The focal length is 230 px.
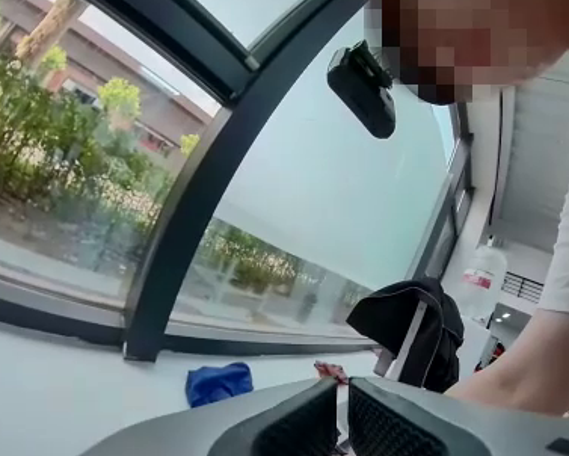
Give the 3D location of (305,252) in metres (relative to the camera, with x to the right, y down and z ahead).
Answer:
(0.076, 0.091, 0.840)

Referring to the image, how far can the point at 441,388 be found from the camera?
49.2 centimetres

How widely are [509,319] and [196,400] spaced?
715.2 centimetres

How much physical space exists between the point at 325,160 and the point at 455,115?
174.9 centimetres

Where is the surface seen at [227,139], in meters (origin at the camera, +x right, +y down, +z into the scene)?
(-0.122, -0.183, 0.478)

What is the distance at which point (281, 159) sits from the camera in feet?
2.230

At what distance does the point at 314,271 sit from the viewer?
897 mm

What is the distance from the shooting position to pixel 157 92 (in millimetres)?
459

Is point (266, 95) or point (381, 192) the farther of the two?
point (381, 192)

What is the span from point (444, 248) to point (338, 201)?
80.86 inches

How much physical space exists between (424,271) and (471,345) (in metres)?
0.840

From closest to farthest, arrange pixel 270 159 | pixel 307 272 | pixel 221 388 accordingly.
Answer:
pixel 221 388
pixel 270 159
pixel 307 272

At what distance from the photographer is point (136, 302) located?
16.80 inches

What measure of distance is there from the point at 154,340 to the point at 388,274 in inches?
52.98

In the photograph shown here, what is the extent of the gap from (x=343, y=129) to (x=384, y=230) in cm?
63.5

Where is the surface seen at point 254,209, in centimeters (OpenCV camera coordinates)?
(-8.6, -5.4, 66.8)

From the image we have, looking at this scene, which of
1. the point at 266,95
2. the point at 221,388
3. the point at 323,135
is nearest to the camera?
the point at 221,388

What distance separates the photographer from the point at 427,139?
1.270m

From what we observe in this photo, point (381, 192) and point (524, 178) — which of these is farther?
point (524, 178)

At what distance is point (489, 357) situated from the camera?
1.628m

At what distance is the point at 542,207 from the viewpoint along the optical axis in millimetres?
1957

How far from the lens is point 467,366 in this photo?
0.823m

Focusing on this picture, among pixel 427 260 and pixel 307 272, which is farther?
pixel 427 260
